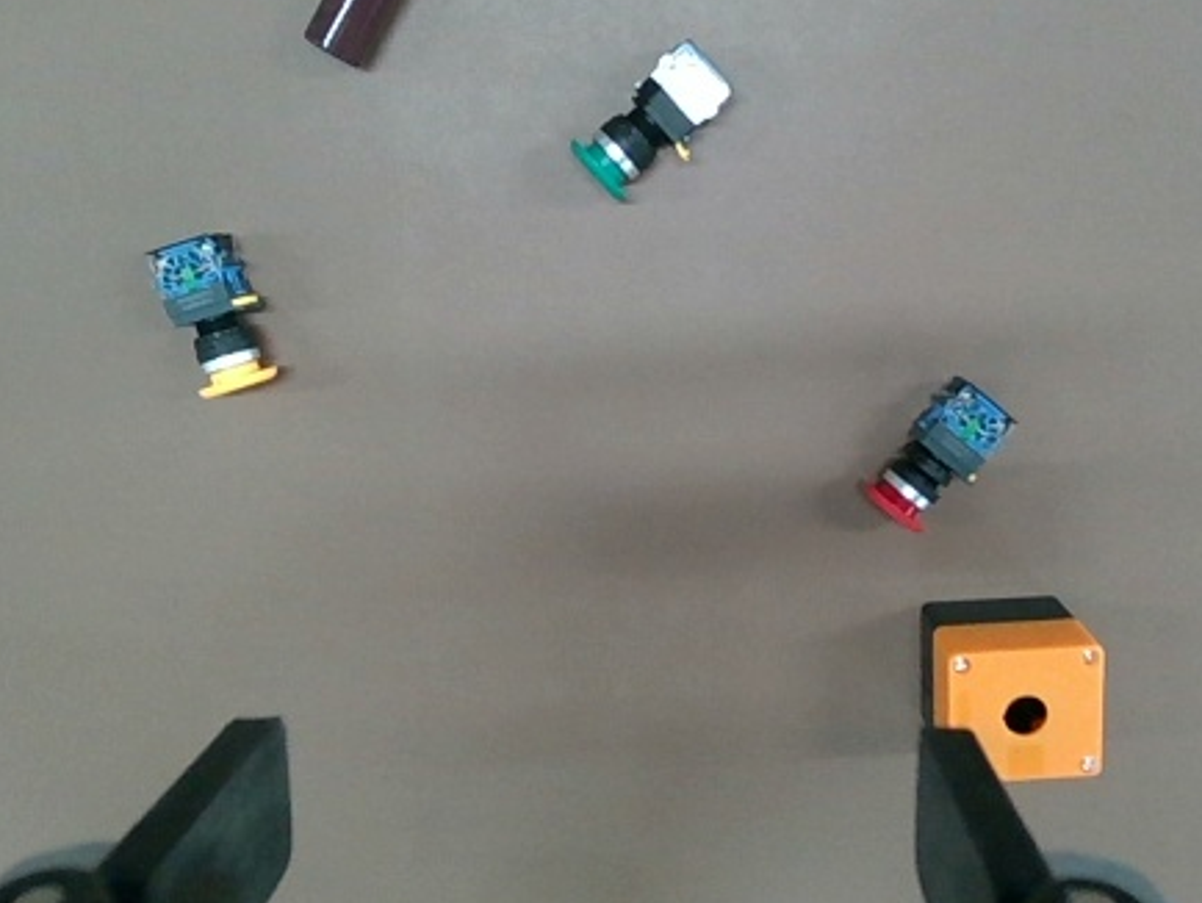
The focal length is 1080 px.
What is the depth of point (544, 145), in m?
0.54
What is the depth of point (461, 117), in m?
0.54
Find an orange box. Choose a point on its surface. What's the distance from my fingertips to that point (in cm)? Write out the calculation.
Where the fingertips would meet: at (612, 749), depth ≈ 16.4 cm
Orange box: at (1012, 691), depth ≈ 52.7 cm
Forward = object depth - fingertip depth = 52.7 - 16.4 = 36.3 cm
Right of the fingertips ≈ 17.3 cm
Down from the fingertips ≈ 10.4 cm
Distance = √(forward² + right² + down²) = √(36.3² + 17.3² + 10.4²) = 41.5 cm
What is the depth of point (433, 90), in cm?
53.4
